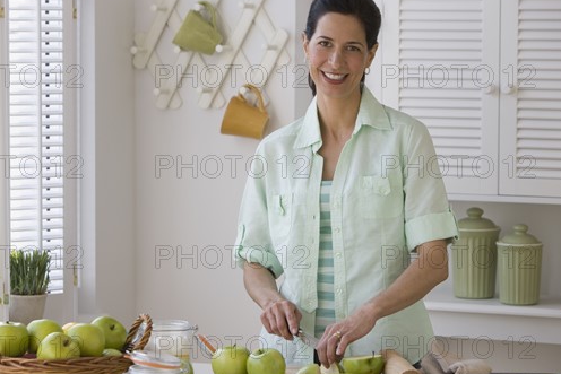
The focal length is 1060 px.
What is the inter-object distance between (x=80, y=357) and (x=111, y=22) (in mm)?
2231

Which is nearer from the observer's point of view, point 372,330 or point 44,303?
point 372,330

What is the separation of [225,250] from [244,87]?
26.1 inches

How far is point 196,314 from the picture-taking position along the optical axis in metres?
4.28

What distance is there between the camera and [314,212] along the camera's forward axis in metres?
2.57

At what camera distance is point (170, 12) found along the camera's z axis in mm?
4177

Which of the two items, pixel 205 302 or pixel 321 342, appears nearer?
pixel 321 342

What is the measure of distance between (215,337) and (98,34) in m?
1.27

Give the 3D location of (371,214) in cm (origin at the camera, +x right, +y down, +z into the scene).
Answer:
(22, 7, 254)

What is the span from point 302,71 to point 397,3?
483 millimetres

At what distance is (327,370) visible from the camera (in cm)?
222

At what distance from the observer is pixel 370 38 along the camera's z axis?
2.57 meters

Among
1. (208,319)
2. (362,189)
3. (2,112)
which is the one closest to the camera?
(362,189)

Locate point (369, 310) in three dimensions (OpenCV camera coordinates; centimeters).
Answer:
(20, 28, 239)

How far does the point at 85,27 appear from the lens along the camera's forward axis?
3.99m

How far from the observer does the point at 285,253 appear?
2.63m

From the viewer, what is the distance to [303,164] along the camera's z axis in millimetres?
2594

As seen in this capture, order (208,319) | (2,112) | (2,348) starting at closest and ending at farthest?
1. (2,348)
2. (2,112)
3. (208,319)

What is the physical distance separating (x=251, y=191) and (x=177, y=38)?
1.58 meters

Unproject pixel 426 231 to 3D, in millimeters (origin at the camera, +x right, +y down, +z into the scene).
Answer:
(343, 103, 2481)

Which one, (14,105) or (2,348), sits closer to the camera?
(2,348)

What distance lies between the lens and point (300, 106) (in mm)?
4095

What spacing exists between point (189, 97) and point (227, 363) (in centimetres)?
217
